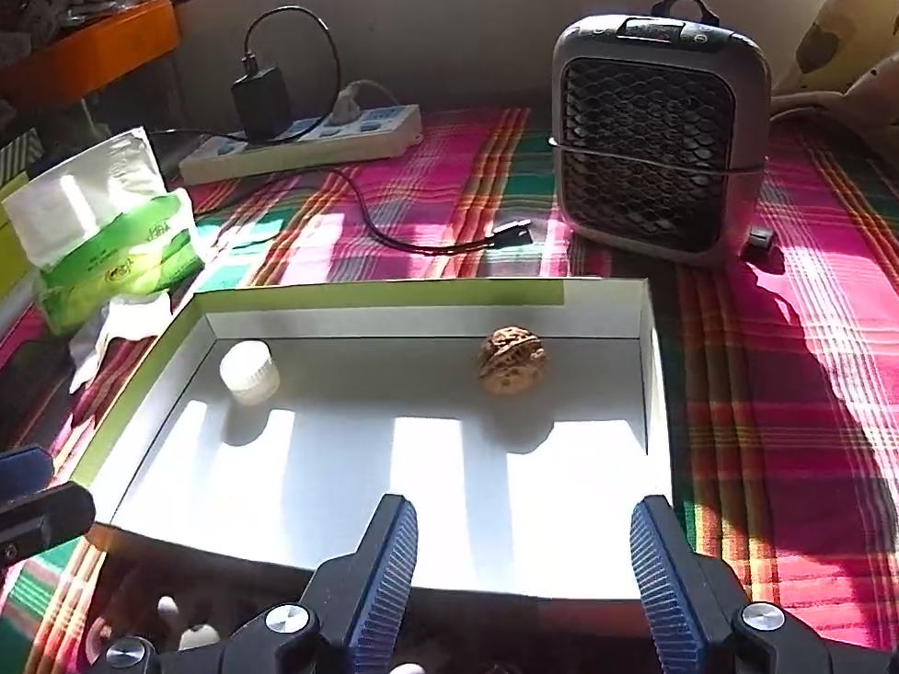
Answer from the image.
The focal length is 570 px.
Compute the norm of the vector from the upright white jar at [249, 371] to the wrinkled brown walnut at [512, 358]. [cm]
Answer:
Estimated: 12.6 centimeters.
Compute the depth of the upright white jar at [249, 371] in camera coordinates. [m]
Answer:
Its depth is about 0.250 meters.
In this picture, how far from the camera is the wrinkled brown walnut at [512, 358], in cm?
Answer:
23.5 centimeters.
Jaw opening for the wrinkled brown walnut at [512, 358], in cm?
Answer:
2.8 centimeters, roughly.
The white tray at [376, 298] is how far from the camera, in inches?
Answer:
10.5 inches.
